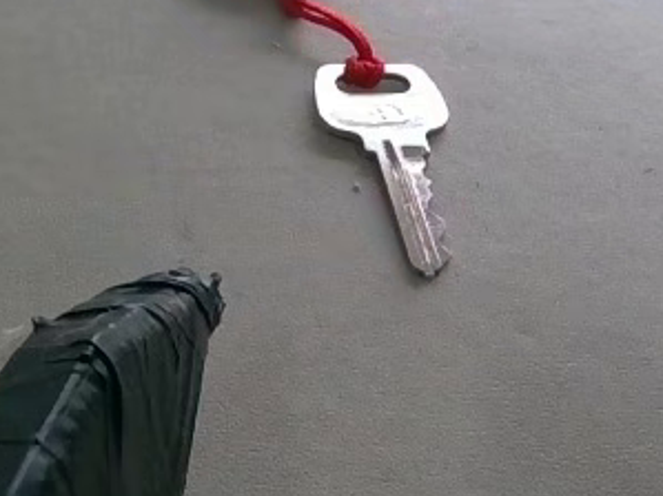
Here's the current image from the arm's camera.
Q: How far apart, point to point, are pixel (x=451, y=173) and pixel (x=313, y=401)?
(1) 0.058 m
(2) 0.089 m
A: 1
Q: So how far is pixel (x=488, y=193) from pixel (x=655, y=408)?
(1) 0.052 m
(2) 0.017 m
(3) 0.030 m
A: 1
Q: how far apart pixel (x=338, y=255) and pixel (x=409, y=344)
(1) 0.042 m
(2) 0.022 m
A: 2
Q: Pixel (x=655, y=408) and pixel (x=451, y=173): how much farther off is the second one?
(1) 0.032 m
(2) 0.017 m
A: 1
Q: What distance separates pixel (x=488, y=193) from the camera?
(1) 0.285 m
(2) 0.168 m
A: 2
Q: depth of pixel (x=395, y=477)
(1) 0.073 m
(2) 0.224 m
(3) 0.042 m
(4) 0.128 m
A: 4
Q: Looking at this photo, what's the depth of pixel (x=409, y=344)?
(1) 0.026 m
(2) 0.081 m
(3) 0.045 m
(4) 0.144 m
A: 4
Q: does the camera sit more than 0.08 m from pixel (x=338, y=255)
(1) Yes
(2) No
A: 1
